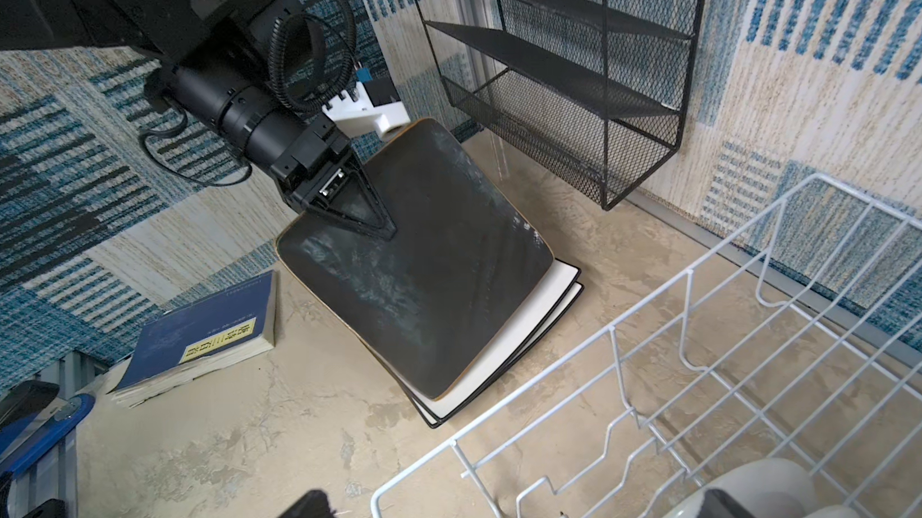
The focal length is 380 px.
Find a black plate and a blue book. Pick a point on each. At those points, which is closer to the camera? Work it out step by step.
Black plate: at (437, 272), depth ≈ 38.6 cm
Blue book: at (197, 337), depth ≈ 48.7 cm
Depths: 38.6 < 48.7
Closer: black plate
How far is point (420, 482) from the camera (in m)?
0.361
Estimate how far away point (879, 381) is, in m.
0.346
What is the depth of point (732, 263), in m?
0.459
